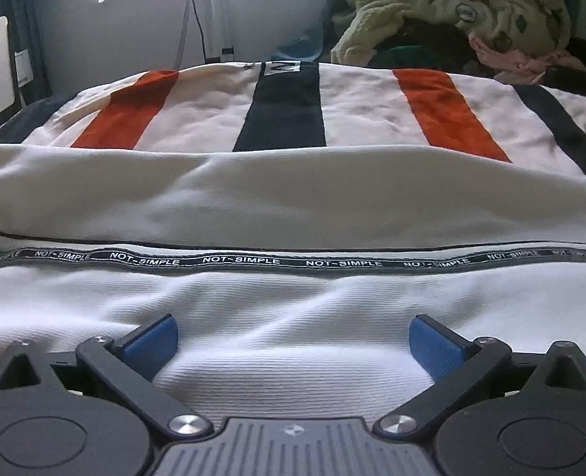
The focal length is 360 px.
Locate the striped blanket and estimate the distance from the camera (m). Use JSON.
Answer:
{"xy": [282, 109], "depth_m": 0.428}

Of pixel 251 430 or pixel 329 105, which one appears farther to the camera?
pixel 329 105

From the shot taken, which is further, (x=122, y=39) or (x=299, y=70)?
(x=122, y=39)

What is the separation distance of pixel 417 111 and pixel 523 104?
0.693 feet

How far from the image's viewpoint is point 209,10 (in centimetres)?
121.1

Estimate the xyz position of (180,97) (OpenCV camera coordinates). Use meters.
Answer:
(-0.151, -0.188, 0.442)

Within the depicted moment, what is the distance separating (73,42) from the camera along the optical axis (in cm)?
131.1

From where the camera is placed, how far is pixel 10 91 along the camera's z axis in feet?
3.14

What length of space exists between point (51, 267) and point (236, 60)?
1494mm

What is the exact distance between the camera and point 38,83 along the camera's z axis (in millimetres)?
1311

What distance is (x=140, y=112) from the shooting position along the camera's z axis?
41.0cm

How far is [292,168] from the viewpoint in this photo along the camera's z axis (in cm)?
24.1

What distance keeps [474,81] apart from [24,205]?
0.62 meters

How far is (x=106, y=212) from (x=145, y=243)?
0.04 metres

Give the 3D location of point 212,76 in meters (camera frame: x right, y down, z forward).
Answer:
(-0.118, -0.234, 0.476)

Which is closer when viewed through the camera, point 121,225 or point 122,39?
point 121,225

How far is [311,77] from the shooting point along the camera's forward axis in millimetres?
494

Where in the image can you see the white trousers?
(291,303)

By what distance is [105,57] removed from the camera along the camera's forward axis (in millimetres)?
1382
